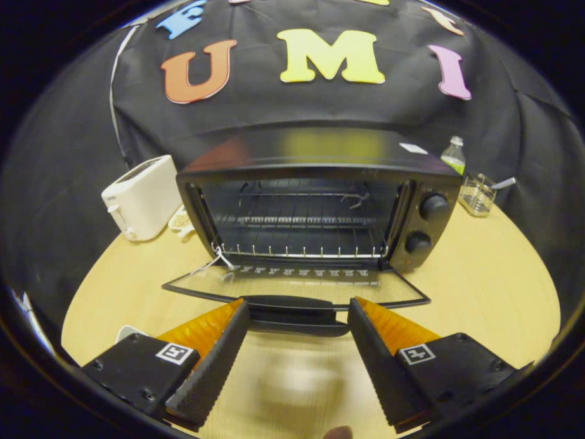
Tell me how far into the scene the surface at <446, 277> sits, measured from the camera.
25.6 cm
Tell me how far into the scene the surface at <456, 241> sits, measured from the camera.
31.4 cm
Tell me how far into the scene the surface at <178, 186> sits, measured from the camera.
21.5 cm
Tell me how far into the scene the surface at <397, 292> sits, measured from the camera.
25.8 cm
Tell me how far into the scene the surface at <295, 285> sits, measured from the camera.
29.2 cm
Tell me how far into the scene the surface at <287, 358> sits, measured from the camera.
19.5 cm
